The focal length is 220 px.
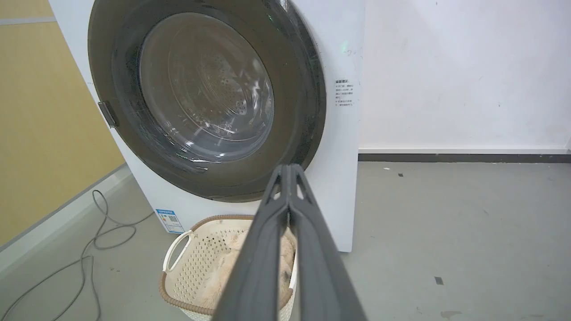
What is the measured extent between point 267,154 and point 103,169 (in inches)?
41.16

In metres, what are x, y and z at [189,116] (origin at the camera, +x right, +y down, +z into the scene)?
(-0.236, -0.109, 0.541)

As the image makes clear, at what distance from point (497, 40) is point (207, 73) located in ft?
3.040

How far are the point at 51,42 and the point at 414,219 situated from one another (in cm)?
153.1

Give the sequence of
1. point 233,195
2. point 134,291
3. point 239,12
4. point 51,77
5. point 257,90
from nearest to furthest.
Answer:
point 239,12 < point 257,90 < point 233,195 < point 134,291 < point 51,77

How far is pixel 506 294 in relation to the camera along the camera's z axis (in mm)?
484

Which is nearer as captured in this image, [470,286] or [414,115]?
[470,286]

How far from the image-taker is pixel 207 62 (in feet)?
1.485

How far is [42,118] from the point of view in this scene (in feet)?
2.679

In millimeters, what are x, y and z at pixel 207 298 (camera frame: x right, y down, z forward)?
(-179, 323, 502)

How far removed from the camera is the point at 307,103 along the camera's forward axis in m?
0.374

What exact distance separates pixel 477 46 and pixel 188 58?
0.907 m

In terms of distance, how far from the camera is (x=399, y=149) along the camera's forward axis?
0.944 m

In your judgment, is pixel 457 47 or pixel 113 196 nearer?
pixel 457 47

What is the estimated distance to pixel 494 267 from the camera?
1.788 feet

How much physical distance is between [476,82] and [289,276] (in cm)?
91.1

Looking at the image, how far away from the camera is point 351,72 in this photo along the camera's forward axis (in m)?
0.362

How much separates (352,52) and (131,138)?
513mm

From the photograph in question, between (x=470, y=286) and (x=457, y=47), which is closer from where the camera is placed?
(x=470, y=286)

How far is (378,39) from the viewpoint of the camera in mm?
756

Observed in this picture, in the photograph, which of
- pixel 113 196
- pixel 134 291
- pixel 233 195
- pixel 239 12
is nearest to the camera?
pixel 239 12

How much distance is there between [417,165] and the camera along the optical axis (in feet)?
3.131

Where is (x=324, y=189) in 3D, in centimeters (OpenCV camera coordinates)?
(9.1, 6.8, 50.6)
